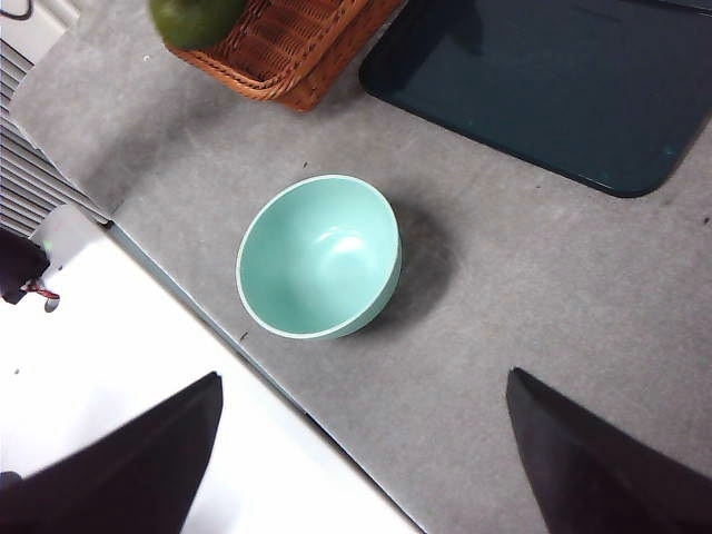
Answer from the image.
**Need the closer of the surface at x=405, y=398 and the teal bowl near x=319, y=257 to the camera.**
the surface at x=405, y=398

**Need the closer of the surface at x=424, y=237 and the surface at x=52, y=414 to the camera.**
the surface at x=424, y=237

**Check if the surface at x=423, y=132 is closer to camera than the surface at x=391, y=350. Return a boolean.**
false

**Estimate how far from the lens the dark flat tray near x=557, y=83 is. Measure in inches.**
14.8 inches

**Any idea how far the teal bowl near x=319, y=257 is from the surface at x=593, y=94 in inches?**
9.2 inches

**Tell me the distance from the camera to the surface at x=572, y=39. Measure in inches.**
15.2 inches

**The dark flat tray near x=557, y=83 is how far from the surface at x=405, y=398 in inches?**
10.1 inches

